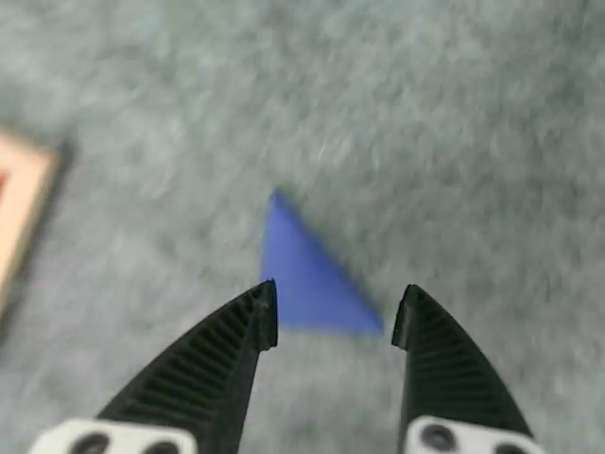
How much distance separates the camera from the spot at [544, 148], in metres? 0.154 m
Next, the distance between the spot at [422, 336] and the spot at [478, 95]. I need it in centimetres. 9.0 cm
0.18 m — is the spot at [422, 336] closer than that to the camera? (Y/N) Y
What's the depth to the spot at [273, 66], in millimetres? 140 mm
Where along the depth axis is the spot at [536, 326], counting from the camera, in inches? 6.9 in
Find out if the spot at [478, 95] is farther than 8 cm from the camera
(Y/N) Y
